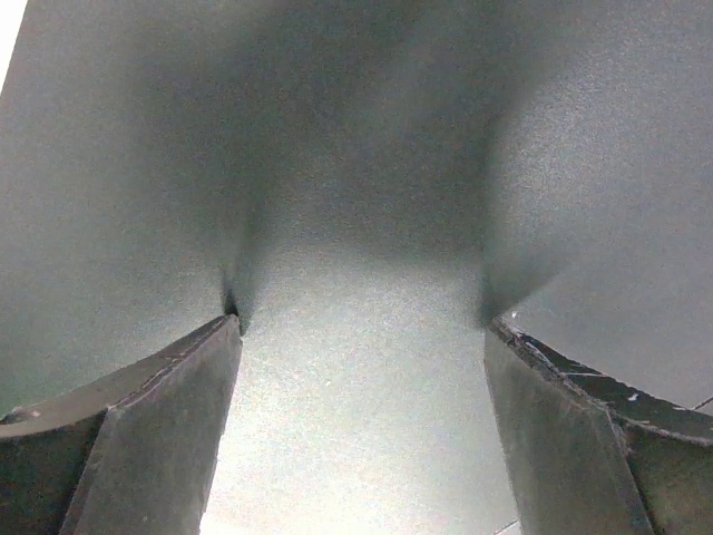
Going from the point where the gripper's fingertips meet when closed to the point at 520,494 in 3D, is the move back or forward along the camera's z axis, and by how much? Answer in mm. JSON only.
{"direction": "back", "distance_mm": 36}

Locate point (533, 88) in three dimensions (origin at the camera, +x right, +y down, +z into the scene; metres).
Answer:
(0.042, -0.042, 0.113)

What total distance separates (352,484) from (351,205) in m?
0.129

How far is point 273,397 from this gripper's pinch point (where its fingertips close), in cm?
4.5

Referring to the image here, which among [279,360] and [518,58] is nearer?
[518,58]

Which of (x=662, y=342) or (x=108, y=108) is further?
(x=662, y=342)

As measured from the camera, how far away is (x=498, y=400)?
0.130 meters

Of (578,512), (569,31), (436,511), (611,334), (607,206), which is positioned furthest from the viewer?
(436,511)

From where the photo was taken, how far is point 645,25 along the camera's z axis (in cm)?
10.5

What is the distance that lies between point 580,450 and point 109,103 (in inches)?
4.89

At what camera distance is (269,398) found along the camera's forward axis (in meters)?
0.171

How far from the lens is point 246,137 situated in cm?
11.9

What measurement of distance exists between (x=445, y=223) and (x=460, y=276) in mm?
19

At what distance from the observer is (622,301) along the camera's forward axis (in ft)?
0.487

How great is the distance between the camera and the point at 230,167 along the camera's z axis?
12.3cm

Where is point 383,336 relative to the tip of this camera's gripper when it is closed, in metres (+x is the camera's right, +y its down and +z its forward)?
(0.009, 0.003, 0.006)

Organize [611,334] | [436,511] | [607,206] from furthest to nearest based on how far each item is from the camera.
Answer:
[436,511] > [611,334] > [607,206]

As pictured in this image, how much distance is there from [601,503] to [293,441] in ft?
0.425

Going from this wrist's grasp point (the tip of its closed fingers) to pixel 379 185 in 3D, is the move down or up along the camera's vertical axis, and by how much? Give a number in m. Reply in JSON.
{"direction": "up", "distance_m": 0.041}

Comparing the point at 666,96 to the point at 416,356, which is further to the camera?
the point at 416,356

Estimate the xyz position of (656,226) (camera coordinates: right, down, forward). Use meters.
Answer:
(0.084, -0.011, 0.134)

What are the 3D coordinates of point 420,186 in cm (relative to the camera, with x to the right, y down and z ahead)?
(1.7, -2.1, 12.7)

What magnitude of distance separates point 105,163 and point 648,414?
130 millimetres

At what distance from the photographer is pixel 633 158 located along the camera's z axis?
0.402ft

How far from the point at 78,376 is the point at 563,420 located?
15.4 cm

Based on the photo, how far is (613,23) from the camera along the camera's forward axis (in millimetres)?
105

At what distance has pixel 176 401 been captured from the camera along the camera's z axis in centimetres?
10.1
